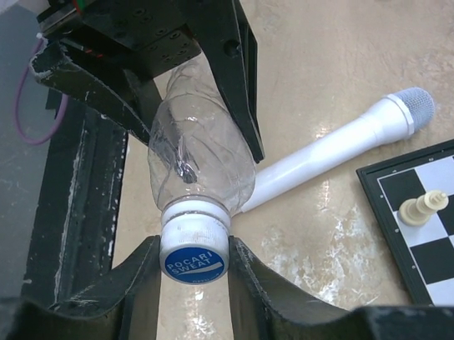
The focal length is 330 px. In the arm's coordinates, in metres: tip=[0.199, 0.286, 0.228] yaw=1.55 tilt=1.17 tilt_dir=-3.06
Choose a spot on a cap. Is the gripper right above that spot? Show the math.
Cap: pixel (194, 237)
Spot straight below the gripper: (195, 244)
Gap right in the picture ≈ 0.005 m
Gap up in the picture ≈ -0.001 m
Picture right, in the arm's axes = (cos(yaw), sin(yaw)) = (cos(1.55), sin(1.55)) = (0.021, 1.000)
Picture up, in the arm's axes = (-sin(yaw), cos(yaw)) = (-1.000, 0.021)
Move = gap right × picture right + gap up × picture up = 0.005 × (0.021, 1.000) + (-0.001) × (-1.000, 0.021) = (0.001, 0.005) m
Goal = tip + move = (0.199, 0.286) + (0.001, 0.005) = (0.200, 0.291) m
Length of the move = √(0.001² + 0.005²) = 0.005 m
Lined up (within 0.02 m)? 0.005 < 0.02, so yes
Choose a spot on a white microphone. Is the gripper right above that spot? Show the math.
White microphone: pixel (404, 112)
Spot straight below the gripper: (195, 244)
Gap right in the picture ≈ 0.164 m
Gap up in the picture ≈ 0.146 m
Picture right, in the arm's axes = (cos(yaw), sin(yaw)) = (cos(1.55), sin(1.55)) = (0.021, 1.000)
Picture up, in the arm's axes = (-sin(yaw), cos(yaw)) = (-1.000, 0.021)
Move = gap right × picture right + gap up × picture up = 0.164 × (0.021, 1.000) + 0.146 × (-1.000, 0.021) = (-0.143, 0.167) m
Goal = tip + move = (0.199, 0.286) + (-0.143, 0.167) = (0.056, 0.453) m
Length of the move = √((-0.143)² + 0.167²) = 0.220 m
Lined up (within 0.02 m)? 0.220 ≥ 0.02, so no
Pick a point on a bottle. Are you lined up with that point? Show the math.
Bottle: pixel (202, 166)
Spot straight below the gripper: (195, 244)
Gap right in the picture ≈ 0.004 m
Gap up in the picture ≈ 0.036 m
Picture right, in the arm's axes = (cos(yaw), sin(yaw)) = (cos(1.55), sin(1.55)) = (0.021, 1.000)
Picture up, in the arm's axes = (-sin(yaw), cos(yaw)) = (-1.000, 0.021)
Move = gap right × picture right + gap up × picture up = 0.004 × (0.021, 1.000) + 0.036 × (-1.000, 0.021) = (-0.036, 0.005) m
Goal = tip + move = (0.199, 0.286) + (-0.036, 0.005) = (0.163, 0.291) m
Length of the move = √((-0.036)² + 0.005²) = 0.036 m
Lined up (within 0.02 m)? 0.036 ≥ 0.02, so no
